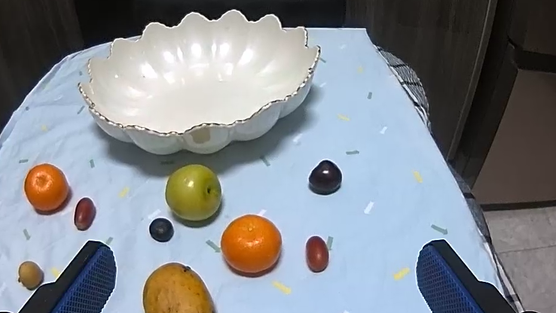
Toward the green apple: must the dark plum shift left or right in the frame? Left
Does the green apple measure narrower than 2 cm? No
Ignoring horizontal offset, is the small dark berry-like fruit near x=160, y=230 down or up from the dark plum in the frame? Down
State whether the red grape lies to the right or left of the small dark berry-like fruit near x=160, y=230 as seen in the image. Right
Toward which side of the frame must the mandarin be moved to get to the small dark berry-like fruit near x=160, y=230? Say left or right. Left
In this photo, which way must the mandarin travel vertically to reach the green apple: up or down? Up
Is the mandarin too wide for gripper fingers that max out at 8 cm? No
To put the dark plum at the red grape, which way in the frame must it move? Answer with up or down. Down
